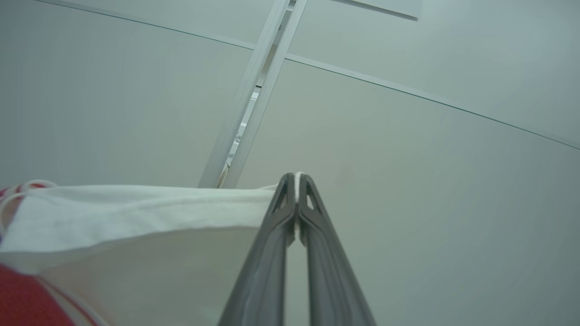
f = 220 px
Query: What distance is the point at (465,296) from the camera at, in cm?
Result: ~48.9 centimeters
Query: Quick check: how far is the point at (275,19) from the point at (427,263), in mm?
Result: ~705 millimeters
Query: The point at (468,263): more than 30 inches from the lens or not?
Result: no
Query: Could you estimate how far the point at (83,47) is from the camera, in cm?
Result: ~55.9 centimeters
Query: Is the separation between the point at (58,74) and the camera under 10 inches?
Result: no
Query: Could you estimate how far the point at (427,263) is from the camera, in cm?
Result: ~50.5 centimeters
